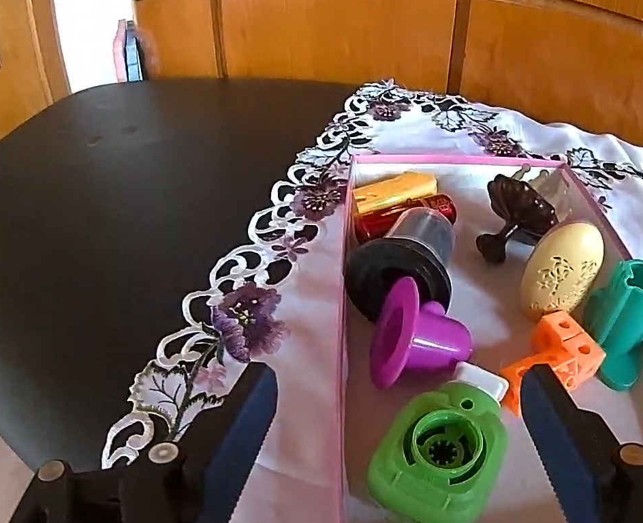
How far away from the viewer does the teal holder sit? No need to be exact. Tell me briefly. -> About 17 centimeters from the camera.
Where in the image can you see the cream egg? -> (561, 276)
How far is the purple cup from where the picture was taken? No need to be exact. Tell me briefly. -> Somewhere near 18 centimeters.
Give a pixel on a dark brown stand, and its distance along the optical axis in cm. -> (515, 211), 25 centimeters
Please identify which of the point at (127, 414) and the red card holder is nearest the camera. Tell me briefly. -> I can't tell, because I don't see any red card holder.
